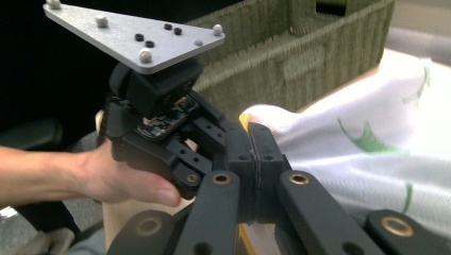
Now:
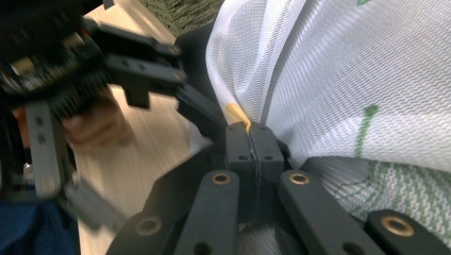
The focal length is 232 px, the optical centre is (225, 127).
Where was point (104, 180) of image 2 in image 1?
out of view
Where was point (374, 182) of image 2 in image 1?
out of view
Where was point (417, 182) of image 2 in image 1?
out of view
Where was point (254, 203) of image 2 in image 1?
moved
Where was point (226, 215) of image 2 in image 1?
on the gripper
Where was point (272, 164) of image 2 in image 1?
on the gripper
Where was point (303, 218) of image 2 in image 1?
on the gripper
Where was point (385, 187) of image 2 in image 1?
out of view
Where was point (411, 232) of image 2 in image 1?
on the gripper
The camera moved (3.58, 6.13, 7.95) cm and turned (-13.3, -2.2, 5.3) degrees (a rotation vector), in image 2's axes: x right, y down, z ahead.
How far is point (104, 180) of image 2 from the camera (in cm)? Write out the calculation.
Same point in image 1: out of view, so can't triangulate
Depth ≈ 20.9 cm
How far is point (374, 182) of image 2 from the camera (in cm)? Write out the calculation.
Same point in image 1: out of view, so can't triangulate
Depth ≈ 6.9 cm
